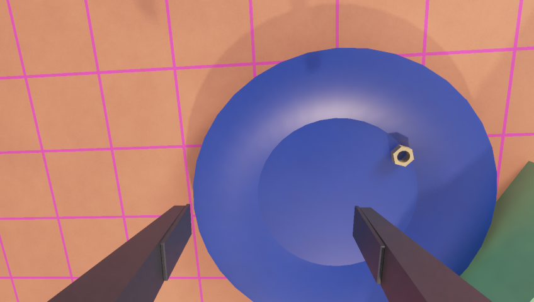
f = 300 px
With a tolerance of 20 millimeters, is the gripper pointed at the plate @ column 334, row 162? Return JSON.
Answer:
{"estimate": false}
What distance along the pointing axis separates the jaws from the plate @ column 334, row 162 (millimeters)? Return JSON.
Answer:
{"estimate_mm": 51}
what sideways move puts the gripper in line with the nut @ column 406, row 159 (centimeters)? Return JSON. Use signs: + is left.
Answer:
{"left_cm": -7.1}
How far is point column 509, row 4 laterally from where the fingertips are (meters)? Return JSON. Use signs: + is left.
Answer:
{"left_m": -0.115}
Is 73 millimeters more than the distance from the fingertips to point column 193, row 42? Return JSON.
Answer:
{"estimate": false}
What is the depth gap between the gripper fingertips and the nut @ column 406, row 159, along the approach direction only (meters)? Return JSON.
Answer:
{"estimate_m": 0.045}
